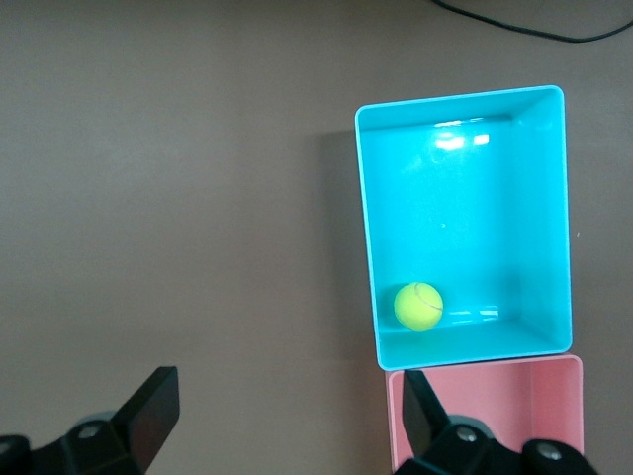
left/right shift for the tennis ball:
Right 15 cm.
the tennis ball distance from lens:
51 cm.
